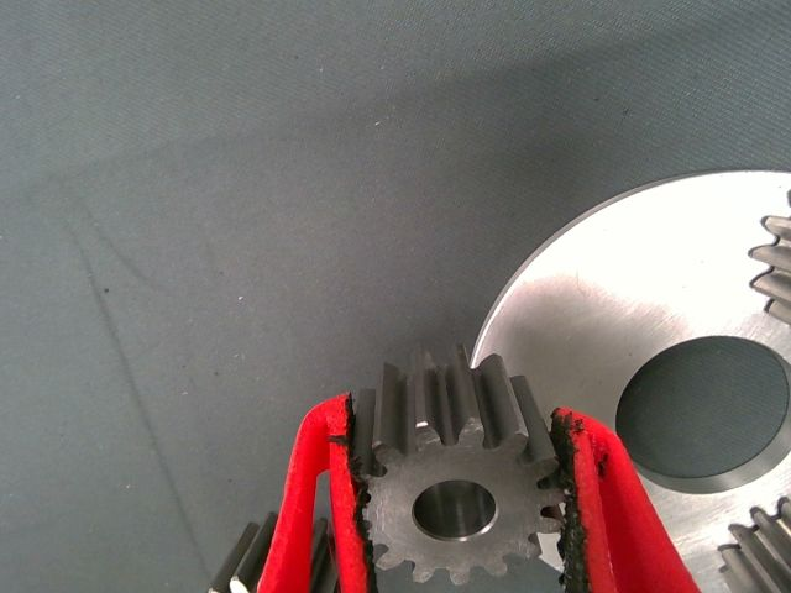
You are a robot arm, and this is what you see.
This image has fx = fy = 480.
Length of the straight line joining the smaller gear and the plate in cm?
Straight line: 7.1 cm.
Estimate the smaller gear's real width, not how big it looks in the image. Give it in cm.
The smaller gear: about 3.1 cm.
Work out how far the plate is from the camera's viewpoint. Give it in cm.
The camera is 13.5 cm from the plate.
